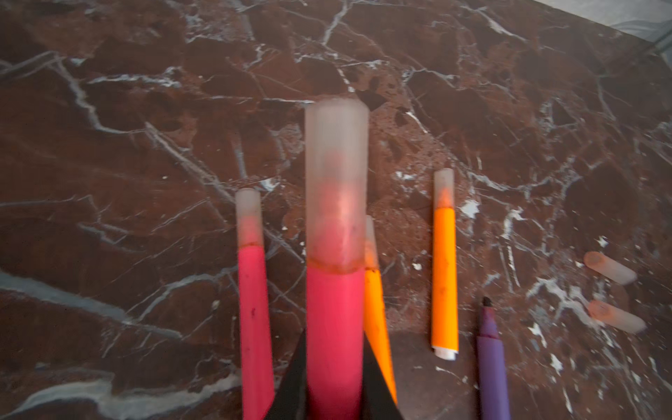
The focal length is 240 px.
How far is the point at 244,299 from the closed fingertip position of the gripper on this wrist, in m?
0.061

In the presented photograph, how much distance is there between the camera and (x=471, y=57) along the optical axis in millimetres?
293

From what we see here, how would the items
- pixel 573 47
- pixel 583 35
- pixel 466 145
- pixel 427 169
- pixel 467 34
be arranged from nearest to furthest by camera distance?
1. pixel 427 169
2. pixel 466 145
3. pixel 467 34
4. pixel 573 47
5. pixel 583 35

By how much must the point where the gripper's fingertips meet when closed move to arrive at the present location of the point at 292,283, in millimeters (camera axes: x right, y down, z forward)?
(-26, -6, 57)

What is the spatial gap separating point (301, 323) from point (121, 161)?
15.0 cm

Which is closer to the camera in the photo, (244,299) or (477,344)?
(244,299)

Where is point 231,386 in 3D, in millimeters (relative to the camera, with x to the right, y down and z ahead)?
(-55, 88, 125)

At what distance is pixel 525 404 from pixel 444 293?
0.093m

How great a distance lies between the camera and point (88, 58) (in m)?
0.169

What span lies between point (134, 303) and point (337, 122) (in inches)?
5.85

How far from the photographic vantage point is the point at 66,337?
117 millimetres

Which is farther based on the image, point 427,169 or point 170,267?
point 427,169

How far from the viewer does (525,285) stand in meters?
0.196

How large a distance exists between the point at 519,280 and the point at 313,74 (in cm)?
24.7

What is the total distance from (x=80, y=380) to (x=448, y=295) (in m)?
0.206

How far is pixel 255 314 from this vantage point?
12.7 cm

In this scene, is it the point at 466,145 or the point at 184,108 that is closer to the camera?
the point at 184,108

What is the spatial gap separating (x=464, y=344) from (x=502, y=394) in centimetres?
3.0

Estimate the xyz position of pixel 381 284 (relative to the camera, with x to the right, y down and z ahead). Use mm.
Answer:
(32, 49, 165)

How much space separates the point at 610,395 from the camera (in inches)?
7.15

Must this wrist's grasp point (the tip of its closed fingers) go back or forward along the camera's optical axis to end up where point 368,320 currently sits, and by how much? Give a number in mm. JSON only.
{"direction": "forward", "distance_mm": 49}

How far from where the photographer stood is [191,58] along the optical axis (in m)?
0.190

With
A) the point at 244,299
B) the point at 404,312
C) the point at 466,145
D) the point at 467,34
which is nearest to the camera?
the point at 244,299

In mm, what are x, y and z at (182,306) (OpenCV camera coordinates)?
(-86, 51, 132)

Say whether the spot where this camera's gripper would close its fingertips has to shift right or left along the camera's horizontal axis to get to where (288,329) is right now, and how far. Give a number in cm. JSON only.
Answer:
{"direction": "left", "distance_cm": 2.7}

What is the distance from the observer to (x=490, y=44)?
0.314 m

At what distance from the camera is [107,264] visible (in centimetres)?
13.1
